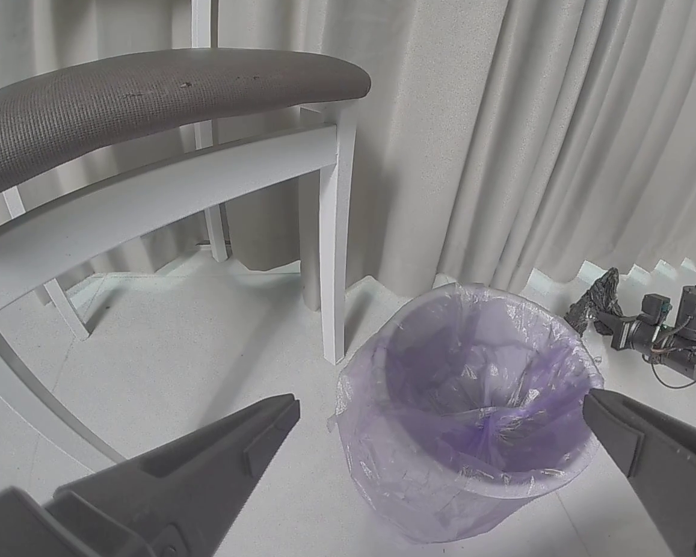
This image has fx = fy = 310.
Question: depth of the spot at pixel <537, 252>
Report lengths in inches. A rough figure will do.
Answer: The camera sees the spot at pixel <537, 252> at a depth of 22 inches.

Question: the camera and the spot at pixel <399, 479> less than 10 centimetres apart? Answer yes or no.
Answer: No.

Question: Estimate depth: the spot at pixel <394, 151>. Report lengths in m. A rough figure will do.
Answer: The range from the camera to the spot at pixel <394, 151> is 0.49 metres.

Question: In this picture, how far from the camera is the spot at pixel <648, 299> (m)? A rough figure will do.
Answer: The spot at pixel <648, 299> lies at roughly 0.32 metres from the camera.

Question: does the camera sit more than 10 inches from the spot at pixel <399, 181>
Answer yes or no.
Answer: Yes.

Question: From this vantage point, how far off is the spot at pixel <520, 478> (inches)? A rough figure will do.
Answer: From where the picture was taken, the spot at pixel <520, 478> is about 7 inches away.

